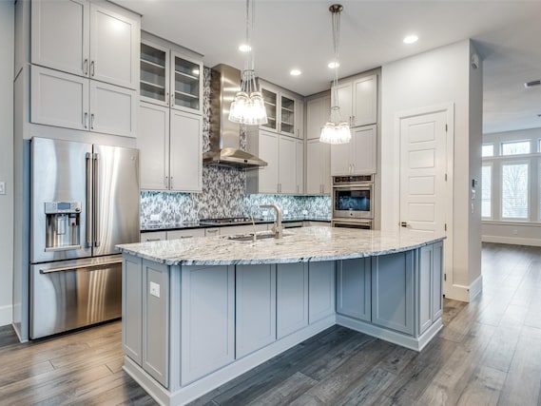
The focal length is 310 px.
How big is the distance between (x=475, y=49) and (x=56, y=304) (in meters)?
5.34

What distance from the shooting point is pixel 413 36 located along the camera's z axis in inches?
142

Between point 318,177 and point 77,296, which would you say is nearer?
point 77,296

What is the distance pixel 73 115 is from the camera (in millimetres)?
2915

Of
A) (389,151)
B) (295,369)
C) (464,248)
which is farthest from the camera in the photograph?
(389,151)

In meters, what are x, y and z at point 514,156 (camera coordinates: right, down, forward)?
(6.58, -1.26, 8.24)

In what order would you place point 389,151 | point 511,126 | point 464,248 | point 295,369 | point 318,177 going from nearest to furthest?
point 295,369, point 464,248, point 389,151, point 318,177, point 511,126

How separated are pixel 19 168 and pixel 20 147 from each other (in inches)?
7.3

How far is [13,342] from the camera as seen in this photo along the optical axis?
8.93 ft

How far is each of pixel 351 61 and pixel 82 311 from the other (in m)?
4.33

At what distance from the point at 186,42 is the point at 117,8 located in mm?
888

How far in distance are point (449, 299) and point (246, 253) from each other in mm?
3209

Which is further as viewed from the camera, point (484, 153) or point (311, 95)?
point (484, 153)

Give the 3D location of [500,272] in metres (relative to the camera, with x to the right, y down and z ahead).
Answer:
(3.87, 1.16, 5.15)

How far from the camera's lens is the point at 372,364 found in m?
2.32

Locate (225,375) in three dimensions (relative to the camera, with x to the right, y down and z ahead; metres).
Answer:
(-0.29, 1.13, 2.09)

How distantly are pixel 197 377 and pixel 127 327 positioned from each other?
2.09 feet

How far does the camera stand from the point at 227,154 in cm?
427

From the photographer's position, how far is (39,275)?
2728 mm

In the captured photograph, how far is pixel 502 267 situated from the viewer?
550 centimetres

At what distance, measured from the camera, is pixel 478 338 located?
2746mm

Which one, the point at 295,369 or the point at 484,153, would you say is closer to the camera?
the point at 295,369

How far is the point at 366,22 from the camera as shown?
131 inches
